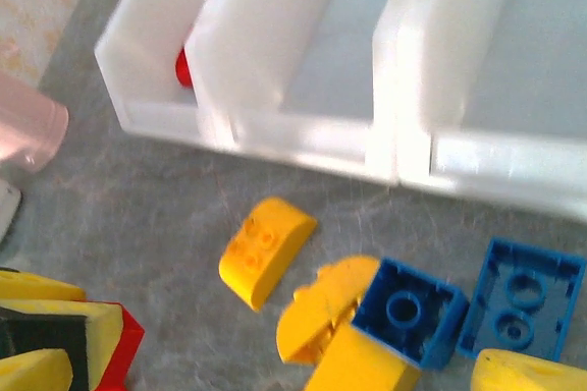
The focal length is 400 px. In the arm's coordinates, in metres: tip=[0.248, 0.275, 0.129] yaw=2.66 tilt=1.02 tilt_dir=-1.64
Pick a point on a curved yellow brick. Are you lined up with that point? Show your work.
Curved yellow brick: pixel (320, 304)
Going straight down, the gripper lands at: (387, 383)
Error right in the picture ≈ -0.026 m
Error up in the picture ≈ 0.035 m
Picture right, in the arm's axes = (cos(yaw), sin(yaw)) = (cos(2.66), sin(2.66)) = (-0.886, 0.463)
Picture up, in the arm's axes = (-sin(yaw), cos(yaw)) = (-0.463, -0.886)
Move = error right · picture right + error up · picture up = -0.026 · (-0.886, 0.463) + 0.035 · (-0.463, -0.886) = (0.007, -0.043) m
Target = tip + move = (0.248, 0.275) + (0.007, -0.043) = (0.255, 0.232) m
Distance to move = √(0.007² + (-0.043)²) = 0.044 m
Lined up (within 0.02 m)? 0.044 ≥ 0.02, so no
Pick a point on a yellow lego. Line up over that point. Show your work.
Yellow lego: pixel (274, 232)
Going straight down, the gripper lands at: (387, 383)
Error right in the picture ≈ -0.056 m
Error up in the picture ≈ 0.081 m
Picture right, in the arm's axes = (cos(yaw), sin(yaw)) = (cos(2.66), sin(2.66)) = (-0.886, 0.463)
Picture up, in the arm's axes = (-sin(yaw), cos(yaw)) = (-0.463, -0.886)
Move = error right · picture right + error up · picture up = -0.056 · (-0.886, 0.463) + 0.081 · (-0.463, -0.886) = (0.012, -0.098) m
Target = tip + move = (0.248, 0.275) + (0.012, -0.098) = (0.260, 0.177) m
Distance to move = √(0.012² + (-0.098)²) = 0.099 m
Lined up before moving (within 0.02 m)? 0.099 ≥ 0.02, so no
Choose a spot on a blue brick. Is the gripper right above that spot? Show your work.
Blue brick: pixel (528, 286)
Going straight down, the gripper lands at: (387, 383)
Error right in the picture ≈ 0.055 m
Error up in the picture ≈ 0.035 m
Picture right, in the arm's axes = (cos(yaw), sin(yaw)) = (cos(2.66), sin(2.66)) = (-0.886, 0.463)
Picture up, in the arm's axes = (-sin(yaw), cos(yaw)) = (-0.463, -0.886)
Move = error right · picture right + error up · picture up = 0.055 · (-0.886, 0.463) + 0.035 · (-0.463, -0.886) = (-0.065, -0.006) m
Target = tip + move = (0.248, 0.275) + (-0.065, -0.006) = (0.183, 0.269) m
Distance to move = √((-0.065)² + (-0.006)²) = 0.065 m
Lined up (within 0.02 m)? 0.065 ≥ 0.02, so no
